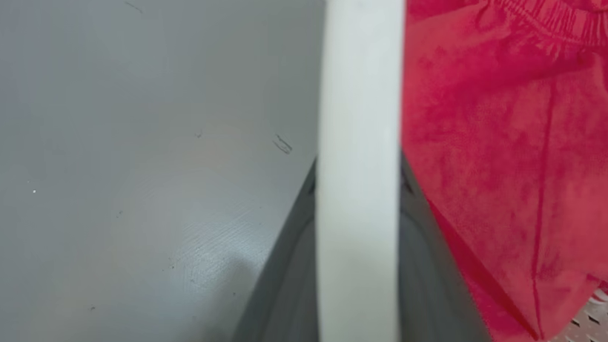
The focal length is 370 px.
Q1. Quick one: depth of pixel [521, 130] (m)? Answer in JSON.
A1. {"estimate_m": 0.131}

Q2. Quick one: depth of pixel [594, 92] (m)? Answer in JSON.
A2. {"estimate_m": 0.125}

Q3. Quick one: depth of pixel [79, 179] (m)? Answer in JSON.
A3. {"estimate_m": 0.392}

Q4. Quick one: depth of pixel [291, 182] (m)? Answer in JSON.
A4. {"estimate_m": 0.408}

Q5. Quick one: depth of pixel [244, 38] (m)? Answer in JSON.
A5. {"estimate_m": 0.371}

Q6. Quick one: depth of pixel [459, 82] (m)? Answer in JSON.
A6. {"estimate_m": 0.140}

